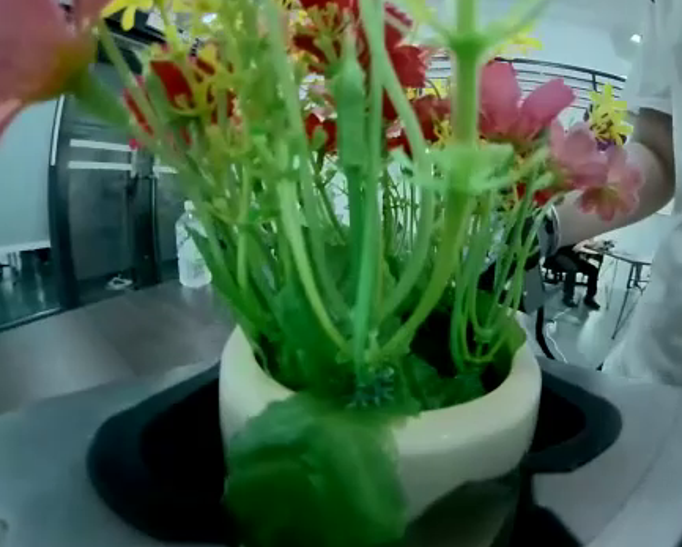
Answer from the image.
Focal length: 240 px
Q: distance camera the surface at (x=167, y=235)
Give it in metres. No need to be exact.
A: 2.25
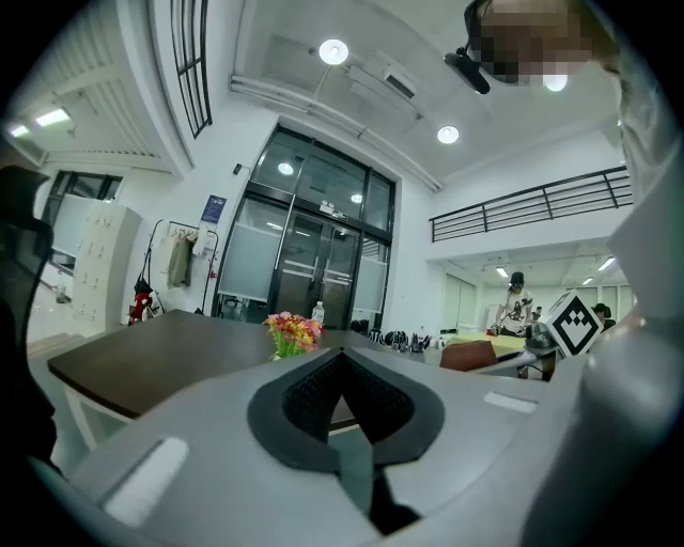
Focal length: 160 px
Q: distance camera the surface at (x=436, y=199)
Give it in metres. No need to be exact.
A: 4.54
